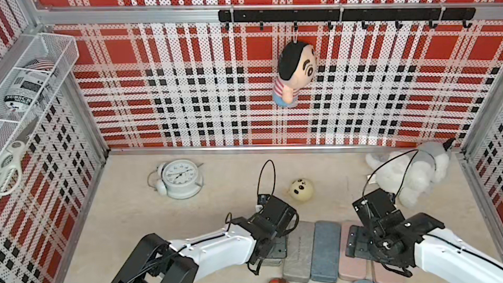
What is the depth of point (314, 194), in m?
1.123
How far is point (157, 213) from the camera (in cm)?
109.5
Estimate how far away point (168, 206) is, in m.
1.108
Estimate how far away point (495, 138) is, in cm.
114.2
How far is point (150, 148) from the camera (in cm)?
128.3
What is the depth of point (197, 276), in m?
0.527
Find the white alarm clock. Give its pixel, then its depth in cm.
(178, 179), 110.9 cm
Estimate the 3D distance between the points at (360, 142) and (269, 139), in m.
0.299
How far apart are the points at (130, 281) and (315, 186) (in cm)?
71.3
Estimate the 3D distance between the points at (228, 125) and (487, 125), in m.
0.789
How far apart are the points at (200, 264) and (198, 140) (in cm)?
79.0
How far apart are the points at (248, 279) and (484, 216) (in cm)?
69.1
